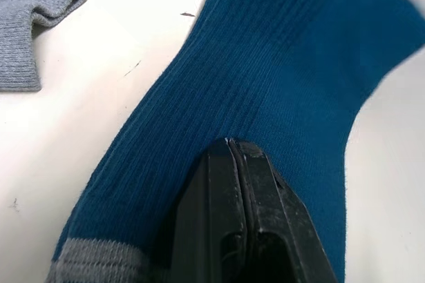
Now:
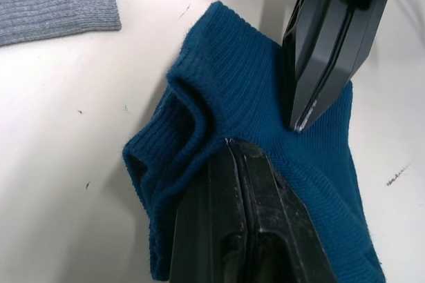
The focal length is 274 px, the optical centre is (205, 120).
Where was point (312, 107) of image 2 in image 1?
moved
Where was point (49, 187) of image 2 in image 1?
out of view
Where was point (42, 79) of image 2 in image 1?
out of view
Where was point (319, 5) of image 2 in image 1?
moved
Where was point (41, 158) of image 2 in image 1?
out of view
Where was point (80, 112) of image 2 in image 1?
out of view
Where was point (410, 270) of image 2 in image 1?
out of view
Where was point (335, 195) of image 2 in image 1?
on the gripper
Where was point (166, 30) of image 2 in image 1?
[103, 92]
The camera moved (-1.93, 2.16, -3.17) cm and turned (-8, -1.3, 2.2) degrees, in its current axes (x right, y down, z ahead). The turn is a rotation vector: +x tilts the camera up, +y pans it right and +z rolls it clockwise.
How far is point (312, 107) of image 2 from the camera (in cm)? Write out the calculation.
Same point in image 1: it moved, so can't triangulate
Depth ~ 10.8 cm
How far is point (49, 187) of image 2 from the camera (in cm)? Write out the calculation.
Same point in image 1: out of view, so can't triangulate
Depth ~ 9.7 cm
